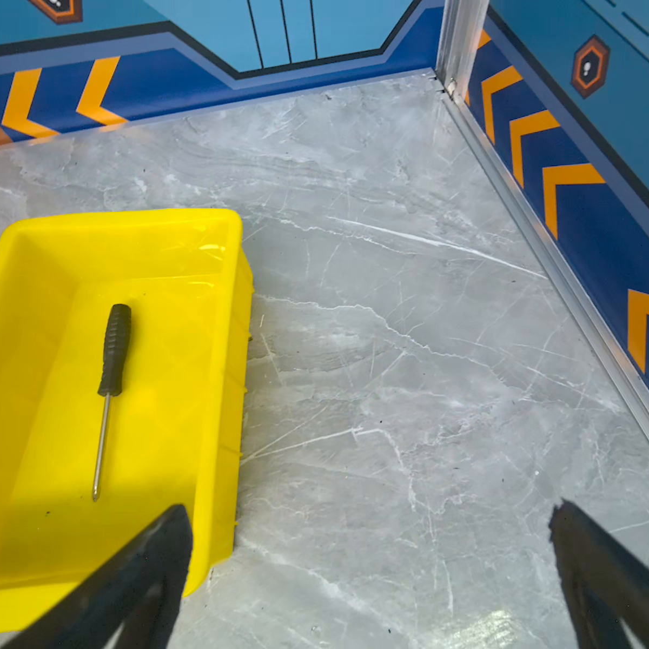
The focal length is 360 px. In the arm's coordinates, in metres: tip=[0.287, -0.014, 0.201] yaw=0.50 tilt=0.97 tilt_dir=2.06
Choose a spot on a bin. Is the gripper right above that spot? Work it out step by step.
Bin: pixel (4, 393)
Spot straight below the gripper: (372, 532)
Gap right in the picture ≈ -0.260 m
Gap up in the picture ≈ 0.078 m
Picture right, in the arm's axes = (cos(yaw), sin(yaw)) = (cos(0.50), sin(0.50)) = (0.878, 0.479)
Picture up, in the arm's axes = (-sin(yaw), cos(yaw)) = (-0.479, 0.878)
Move = gap right × picture right + gap up × picture up = -0.260 × (0.878, 0.479) + 0.078 × (-0.479, 0.878) = (-0.266, -0.056) m
Target = tip + move = (0.287, -0.014) + (-0.266, -0.056) = (0.021, -0.070) m
Length of the move = √((-0.266)² + (-0.056)²) = 0.272 m
Lined up (within 0.02 m)? 0.272 ≥ 0.02, so no
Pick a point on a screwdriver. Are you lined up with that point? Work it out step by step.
Screwdriver: pixel (113, 353)
Spot straight below the gripper: (372, 532)
Gap right in the picture ≈ -0.208 m
Gap up in the picture ≈ 0.116 m
Picture right, in the arm's axes = (cos(yaw), sin(yaw)) = (cos(0.50), sin(0.50)) = (0.878, 0.479)
Picture up, in the arm's axes = (-sin(yaw), cos(yaw)) = (-0.479, 0.878)
Move = gap right × picture right + gap up × picture up = -0.208 × (0.878, 0.479) + 0.116 × (-0.479, 0.878) = (-0.238, 0.002) m
Target = tip + move = (0.287, -0.014) + (-0.238, 0.002) = (0.049, -0.012) m
Length of the move = √((-0.238)² + 0.002²) = 0.238 m
Lined up (within 0.02 m)? 0.238 ≥ 0.02, so no
